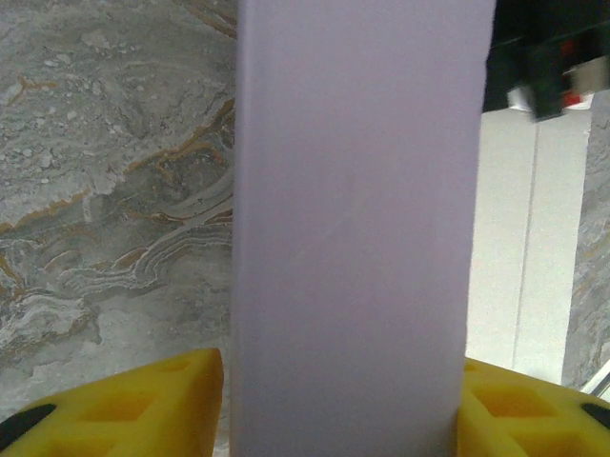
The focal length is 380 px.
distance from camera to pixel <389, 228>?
Approximately 5.8 centimetres
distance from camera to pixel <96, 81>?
Approximately 16.6 centimetres
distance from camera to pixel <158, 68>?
Approximately 17.2 centimetres
